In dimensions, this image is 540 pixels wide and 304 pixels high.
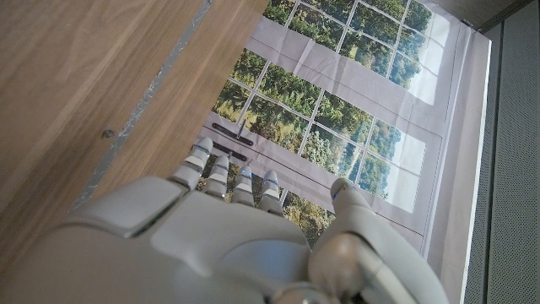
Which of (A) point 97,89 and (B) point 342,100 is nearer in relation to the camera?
(A) point 97,89

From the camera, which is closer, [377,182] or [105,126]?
[105,126]

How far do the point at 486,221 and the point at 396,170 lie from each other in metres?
1.013

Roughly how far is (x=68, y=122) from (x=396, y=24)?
0.980 m

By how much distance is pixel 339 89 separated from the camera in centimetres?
63.0

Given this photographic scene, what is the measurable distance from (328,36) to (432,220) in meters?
0.664

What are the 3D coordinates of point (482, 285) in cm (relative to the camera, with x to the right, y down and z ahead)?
(111.5, 62.3, 100.5)

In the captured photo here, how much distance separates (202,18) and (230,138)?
0.277 metres

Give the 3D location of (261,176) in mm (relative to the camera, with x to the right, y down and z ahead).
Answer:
(-32, 46, 520)

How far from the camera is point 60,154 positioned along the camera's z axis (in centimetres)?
17.2

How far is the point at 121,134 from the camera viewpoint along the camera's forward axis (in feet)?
0.774

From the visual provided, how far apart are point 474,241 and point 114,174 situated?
1693 mm

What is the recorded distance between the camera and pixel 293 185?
1.754ft

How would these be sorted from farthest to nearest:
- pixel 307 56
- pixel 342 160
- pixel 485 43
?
pixel 485 43 → pixel 307 56 → pixel 342 160

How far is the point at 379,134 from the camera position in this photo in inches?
24.49

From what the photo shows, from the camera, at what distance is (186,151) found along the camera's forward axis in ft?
1.592

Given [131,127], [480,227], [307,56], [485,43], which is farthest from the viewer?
[480,227]

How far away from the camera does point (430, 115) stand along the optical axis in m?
0.673

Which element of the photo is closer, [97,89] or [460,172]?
[97,89]

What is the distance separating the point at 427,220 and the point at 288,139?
49.8 cm

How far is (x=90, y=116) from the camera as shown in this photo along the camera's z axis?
18.5cm

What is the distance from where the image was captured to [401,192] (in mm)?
594

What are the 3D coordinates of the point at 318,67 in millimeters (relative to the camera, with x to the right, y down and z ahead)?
(152, -284, 635)
